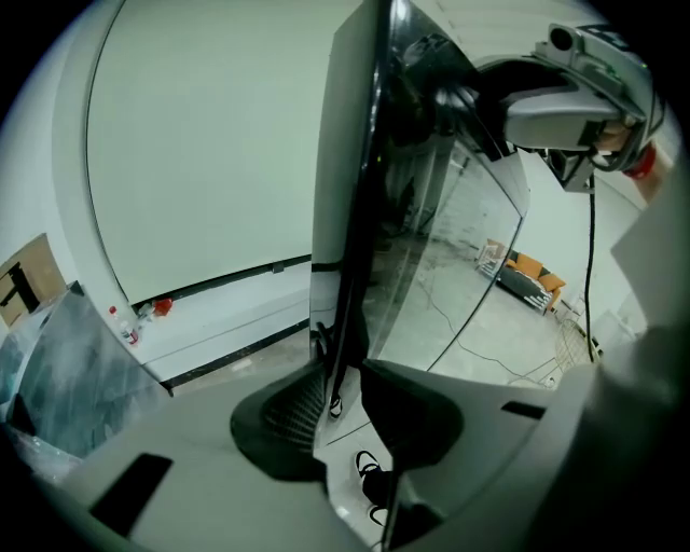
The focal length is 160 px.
(1) Between the surface at <203, 286> and the surface at <295, 266>, what's closest to the camera?
Solution: surface at <203, 286>
(2) Between the surface at <201, 292> and the surface at <382, 368>, what's closest to the camera?
Solution: surface at <382, 368>
(3) Between the surface at <276, 333> and the surface at <260, 160>, what's closest to the camera?
Solution: surface at <260, 160>
(4) Can you estimate how far the surface at <276, 333> is from the surface at <201, 292> in inches? Digits only.
Solution: 21.6
